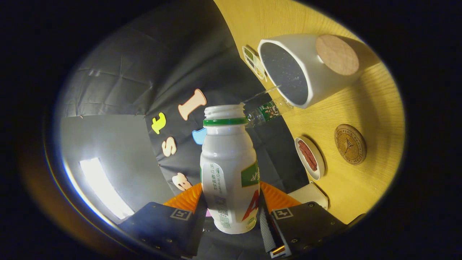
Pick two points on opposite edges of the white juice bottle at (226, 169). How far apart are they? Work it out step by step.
True size ≈ 4.8 cm
Endpoints: (200, 171), (258, 167)
Size in pixels = √((258 − 200)² + (171 − 167)²) = 58 px
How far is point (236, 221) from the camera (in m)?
0.09
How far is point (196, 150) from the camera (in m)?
0.90
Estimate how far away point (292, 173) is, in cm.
68.7
